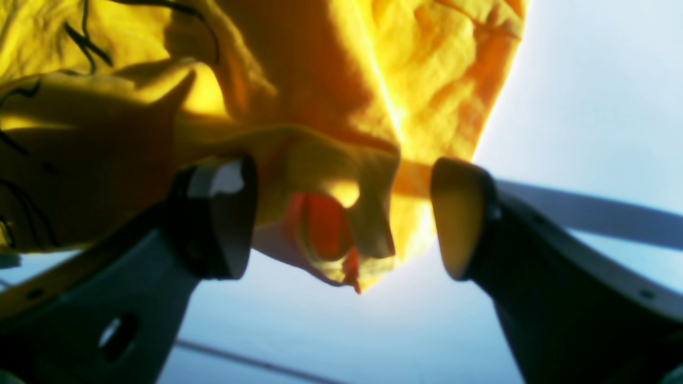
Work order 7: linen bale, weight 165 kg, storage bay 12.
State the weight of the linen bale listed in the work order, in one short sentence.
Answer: The linen bale weighs 165 kg.
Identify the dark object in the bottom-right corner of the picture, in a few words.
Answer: A black gripper finger
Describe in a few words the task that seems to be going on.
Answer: Handling or folding a cloth
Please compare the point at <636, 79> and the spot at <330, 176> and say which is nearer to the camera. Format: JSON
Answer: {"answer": "spot at <330, 176>"}
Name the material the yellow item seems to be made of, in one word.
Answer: Fabric
